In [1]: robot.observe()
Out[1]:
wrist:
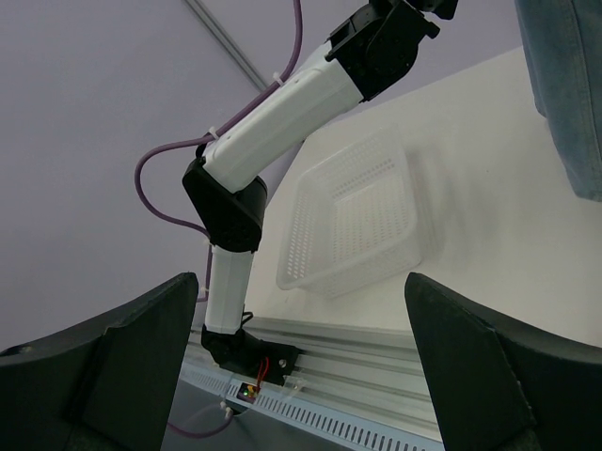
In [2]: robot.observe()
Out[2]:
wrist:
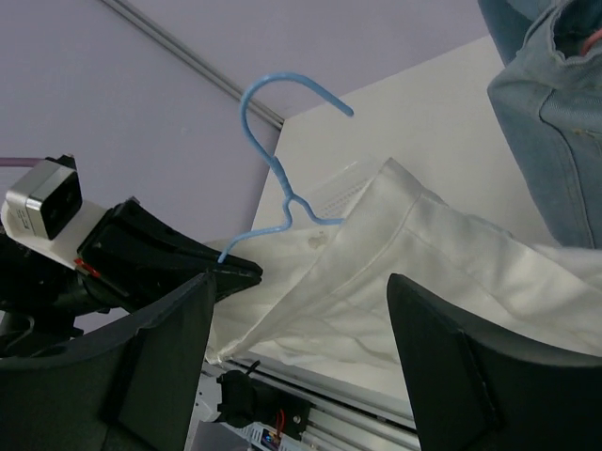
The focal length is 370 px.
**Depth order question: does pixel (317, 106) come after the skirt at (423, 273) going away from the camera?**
Yep.

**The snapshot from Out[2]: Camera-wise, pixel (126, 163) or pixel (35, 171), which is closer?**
That would be pixel (35, 171).

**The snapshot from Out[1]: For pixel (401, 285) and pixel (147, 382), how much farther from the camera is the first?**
Pixel (401, 285) is farther by 50.7 cm.

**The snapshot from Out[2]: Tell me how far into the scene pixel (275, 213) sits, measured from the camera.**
I'd say 101.8 cm.

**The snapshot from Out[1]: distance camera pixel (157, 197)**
I'd estimate 91.6 cm.

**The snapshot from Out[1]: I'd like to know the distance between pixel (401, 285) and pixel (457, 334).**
52.5 cm

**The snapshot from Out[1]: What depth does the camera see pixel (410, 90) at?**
Depth: 100.8 cm.

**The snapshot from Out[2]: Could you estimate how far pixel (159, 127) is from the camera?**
About 93.2 cm.

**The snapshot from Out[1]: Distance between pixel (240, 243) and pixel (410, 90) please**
approx 76.6 cm

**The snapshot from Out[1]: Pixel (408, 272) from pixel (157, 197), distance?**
63.7 cm or so.

